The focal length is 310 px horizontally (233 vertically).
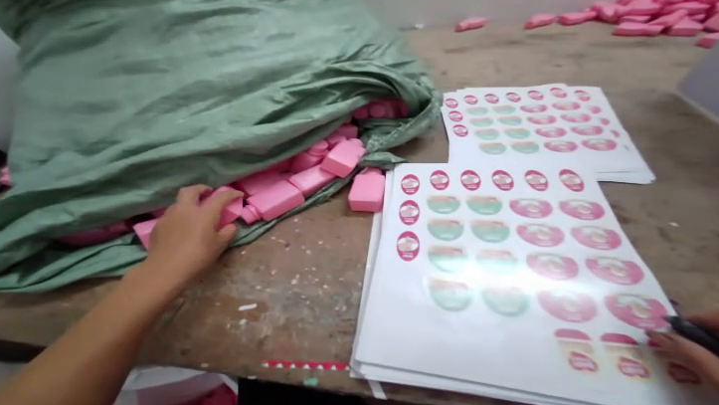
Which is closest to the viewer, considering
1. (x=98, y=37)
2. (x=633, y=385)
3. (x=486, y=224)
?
(x=633, y=385)

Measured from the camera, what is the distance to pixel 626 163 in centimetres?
44.6

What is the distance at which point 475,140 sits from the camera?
520 mm

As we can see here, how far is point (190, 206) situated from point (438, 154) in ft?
1.223

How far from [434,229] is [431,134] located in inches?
10.73

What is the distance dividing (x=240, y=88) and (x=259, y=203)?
0.244 metres

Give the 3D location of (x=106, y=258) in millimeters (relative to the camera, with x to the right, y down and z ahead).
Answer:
(-312, 90, 373)

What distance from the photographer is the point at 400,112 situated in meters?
0.519

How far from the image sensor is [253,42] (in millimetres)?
474

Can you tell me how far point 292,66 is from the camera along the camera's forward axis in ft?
1.556

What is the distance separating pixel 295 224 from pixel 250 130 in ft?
0.571

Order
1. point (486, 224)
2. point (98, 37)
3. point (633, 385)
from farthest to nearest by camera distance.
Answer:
point (98, 37) → point (486, 224) → point (633, 385)

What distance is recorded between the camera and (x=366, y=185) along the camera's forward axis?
0.428 m

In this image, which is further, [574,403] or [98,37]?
[98,37]

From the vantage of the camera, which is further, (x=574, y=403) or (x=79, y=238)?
(x=79, y=238)

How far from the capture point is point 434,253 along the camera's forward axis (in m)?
0.342

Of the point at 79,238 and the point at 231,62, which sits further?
the point at 231,62

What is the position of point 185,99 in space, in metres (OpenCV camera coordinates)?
(-0.252, -0.199, 0.430)

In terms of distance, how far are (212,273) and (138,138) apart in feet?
0.872

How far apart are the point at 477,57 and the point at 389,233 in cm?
73.1

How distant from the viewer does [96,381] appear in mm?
225

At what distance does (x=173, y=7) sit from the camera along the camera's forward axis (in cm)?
43.8

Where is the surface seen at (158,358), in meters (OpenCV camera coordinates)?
(-0.201, 0.206, 0.313)
